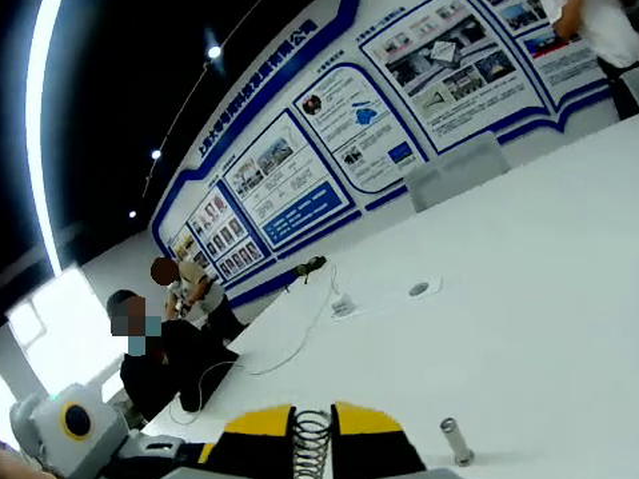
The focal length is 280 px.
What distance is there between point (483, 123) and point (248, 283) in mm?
3244

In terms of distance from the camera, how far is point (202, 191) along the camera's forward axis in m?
3.32

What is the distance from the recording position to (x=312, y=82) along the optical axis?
2101 millimetres

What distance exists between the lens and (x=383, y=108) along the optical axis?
76.70 inches

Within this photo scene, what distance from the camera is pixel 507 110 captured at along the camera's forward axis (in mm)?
1492

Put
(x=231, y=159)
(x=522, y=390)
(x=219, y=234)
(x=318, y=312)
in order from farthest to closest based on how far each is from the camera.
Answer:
1. (x=219, y=234)
2. (x=231, y=159)
3. (x=318, y=312)
4. (x=522, y=390)

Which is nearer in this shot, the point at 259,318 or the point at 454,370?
the point at 454,370

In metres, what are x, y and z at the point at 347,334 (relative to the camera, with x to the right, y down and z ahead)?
(0.052, 0.172, 0.489)

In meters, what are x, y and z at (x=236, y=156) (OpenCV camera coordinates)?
(-0.870, -0.898, 2.820)

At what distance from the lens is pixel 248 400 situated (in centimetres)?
44.9

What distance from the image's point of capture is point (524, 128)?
1.48 meters

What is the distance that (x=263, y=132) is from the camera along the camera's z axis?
8.352ft

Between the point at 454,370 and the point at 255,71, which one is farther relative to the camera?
the point at 255,71

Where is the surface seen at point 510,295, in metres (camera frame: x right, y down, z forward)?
(0.251, 0.065, 0.301)

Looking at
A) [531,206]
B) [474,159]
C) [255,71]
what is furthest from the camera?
[255,71]

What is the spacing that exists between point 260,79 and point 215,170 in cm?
122.1

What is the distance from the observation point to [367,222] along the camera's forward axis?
2.45 metres

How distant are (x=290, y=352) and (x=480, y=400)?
0.43 metres

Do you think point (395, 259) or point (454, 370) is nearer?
point (454, 370)

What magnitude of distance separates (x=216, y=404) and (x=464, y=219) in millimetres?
742

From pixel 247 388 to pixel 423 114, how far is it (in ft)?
6.64

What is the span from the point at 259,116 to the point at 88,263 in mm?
3719

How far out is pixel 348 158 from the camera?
89.33 inches
